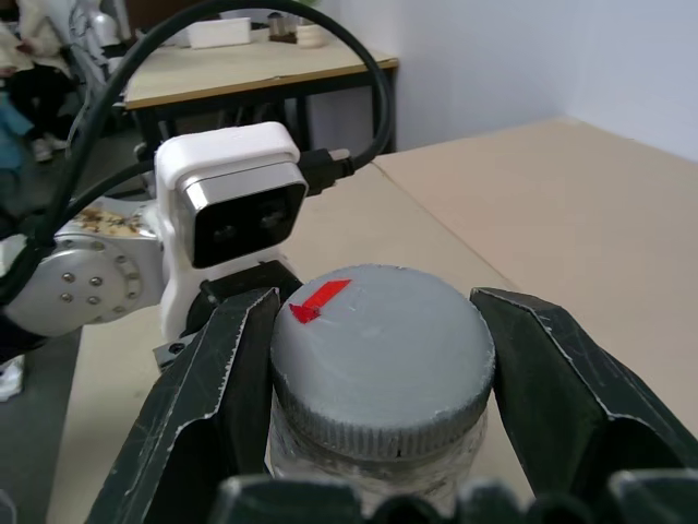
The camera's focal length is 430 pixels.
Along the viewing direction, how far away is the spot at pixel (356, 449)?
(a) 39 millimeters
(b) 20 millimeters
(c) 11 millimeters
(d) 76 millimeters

d

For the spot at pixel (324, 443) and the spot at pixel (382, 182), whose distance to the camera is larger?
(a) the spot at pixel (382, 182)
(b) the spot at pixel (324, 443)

a

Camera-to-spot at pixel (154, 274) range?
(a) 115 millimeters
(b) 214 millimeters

b

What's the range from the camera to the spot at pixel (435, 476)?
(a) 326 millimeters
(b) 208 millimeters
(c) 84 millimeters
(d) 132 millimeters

c

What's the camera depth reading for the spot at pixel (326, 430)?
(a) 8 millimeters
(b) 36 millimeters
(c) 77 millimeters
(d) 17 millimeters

c

